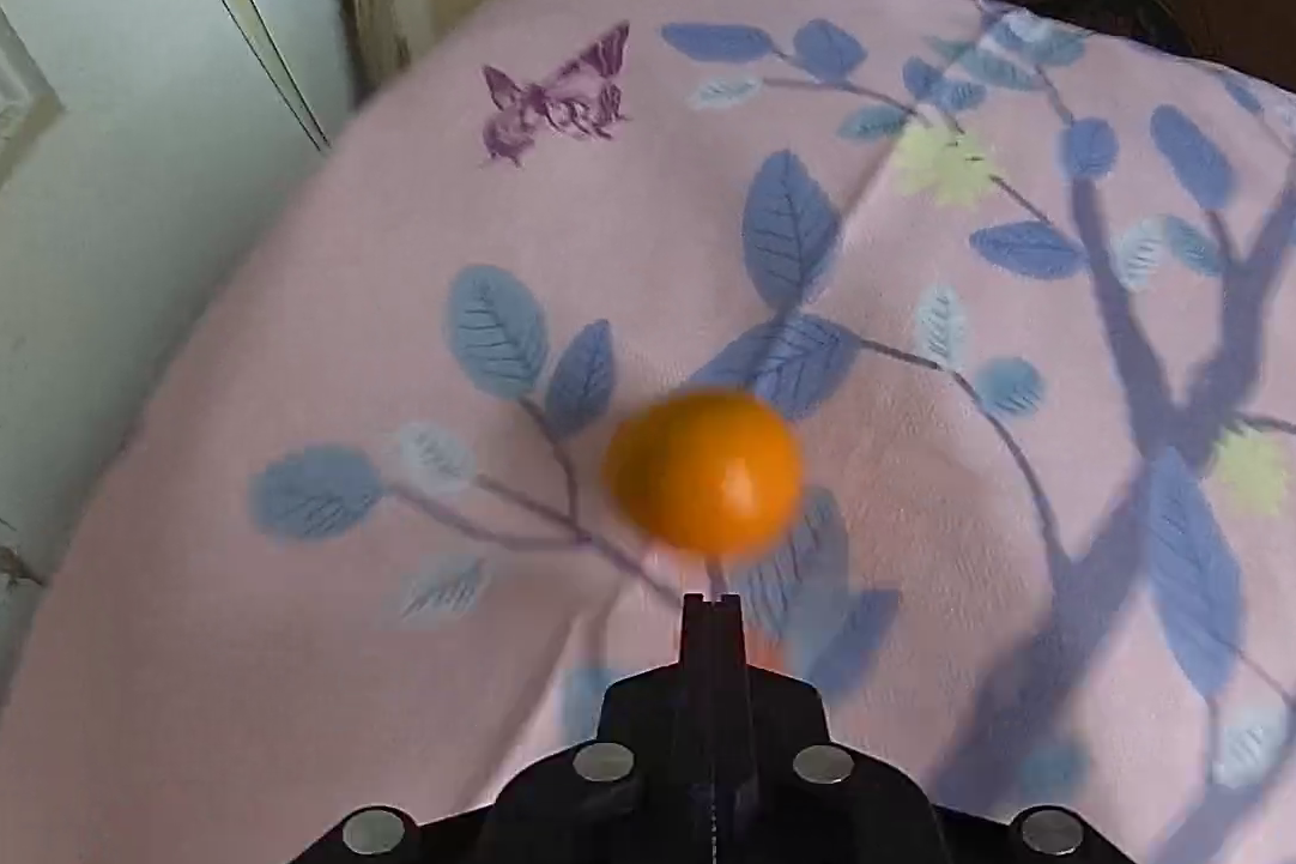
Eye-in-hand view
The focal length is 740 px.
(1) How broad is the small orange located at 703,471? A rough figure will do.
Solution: around 4 cm
